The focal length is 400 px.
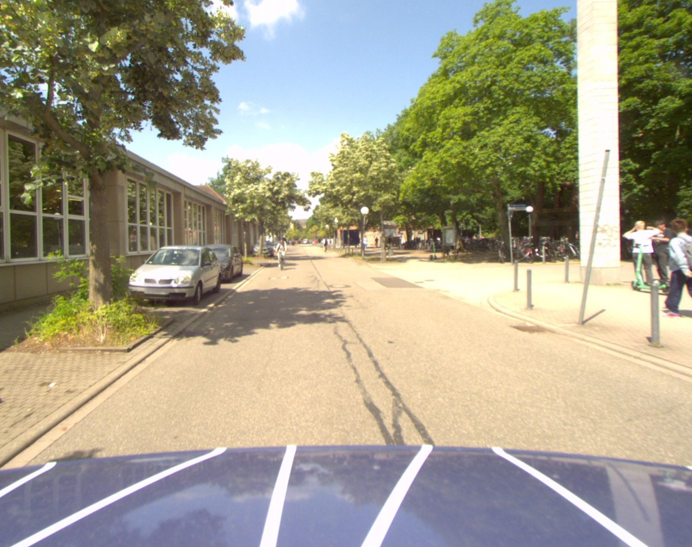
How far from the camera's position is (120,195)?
42.2 feet

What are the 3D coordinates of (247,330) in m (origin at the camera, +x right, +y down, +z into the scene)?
(-1.98, 1.11, 7.71)

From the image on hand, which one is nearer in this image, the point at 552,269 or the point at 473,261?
the point at 552,269

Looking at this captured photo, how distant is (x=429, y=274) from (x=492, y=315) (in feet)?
30.5

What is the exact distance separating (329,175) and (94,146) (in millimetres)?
26975

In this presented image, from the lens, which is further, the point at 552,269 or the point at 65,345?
the point at 552,269

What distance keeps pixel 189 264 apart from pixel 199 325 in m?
4.22

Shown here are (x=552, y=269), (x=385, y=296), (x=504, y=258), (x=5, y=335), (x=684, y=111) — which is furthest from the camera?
(x=684, y=111)

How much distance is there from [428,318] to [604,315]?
10.8 ft

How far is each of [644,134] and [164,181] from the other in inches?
917

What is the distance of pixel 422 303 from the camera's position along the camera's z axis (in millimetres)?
10664

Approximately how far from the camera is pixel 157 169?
16.2 m

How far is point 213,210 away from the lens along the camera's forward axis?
27.8m

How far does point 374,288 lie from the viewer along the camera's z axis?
44.5ft

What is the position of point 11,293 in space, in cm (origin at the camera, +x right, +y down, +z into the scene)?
(-764, 47, 825)

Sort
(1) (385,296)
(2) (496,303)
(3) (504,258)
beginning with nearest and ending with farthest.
1. (2) (496,303)
2. (1) (385,296)
3. (3) (504,258)

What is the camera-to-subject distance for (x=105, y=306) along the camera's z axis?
6.22m

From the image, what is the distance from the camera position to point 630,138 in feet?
74.3

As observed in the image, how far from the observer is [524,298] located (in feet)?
35.6

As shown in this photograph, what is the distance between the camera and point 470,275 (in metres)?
17.1

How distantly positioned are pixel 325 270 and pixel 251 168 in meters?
15.1

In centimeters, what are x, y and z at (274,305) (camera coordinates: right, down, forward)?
(-198, 84, 1060)
